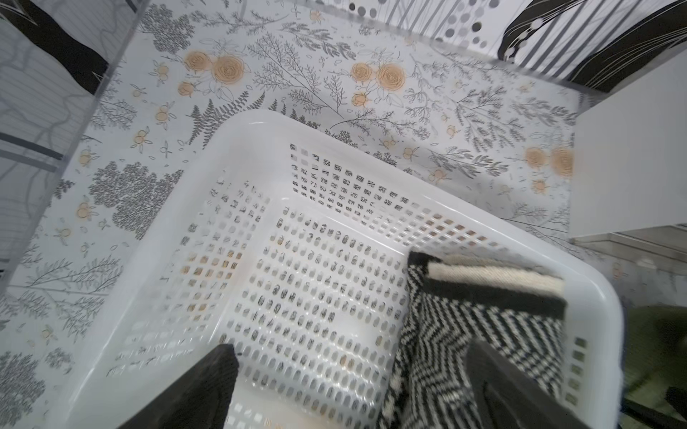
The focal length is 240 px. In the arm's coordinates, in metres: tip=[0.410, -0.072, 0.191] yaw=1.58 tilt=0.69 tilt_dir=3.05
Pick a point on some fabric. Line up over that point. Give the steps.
Fabric: pixel (461, 309)
Spot straight below the gripper: (334, 299)
Offset right in the picture ≈ 0.106 m
Offset up in the picture ≈ -0.001 m
Picture right, in the arm's axes = (cos(yaw), sin(yaw)) = (cos(1.58), sin(1.58)) = (-0.009, 1.000)
Picture up, in the arm's axes = (-sin(yaw), cos(yaw)) = (-1.000, -0.009)
Move = offset right × picture right + offset up × picture up = 0.106 × (-0.009, 1.000) + (-0.001) × (-1.000, -0.009) = (0.000, 0.106) m
Goal = tip + move = (0.410, -0.072) + (0.000, 0.106) = (0.410, 0.034) m
Length of the move = √(0.000² + 0.106²) = 0.106 m
Lined up before moving (within 0.02 m)? 0.106 ≥ 0.02, so no
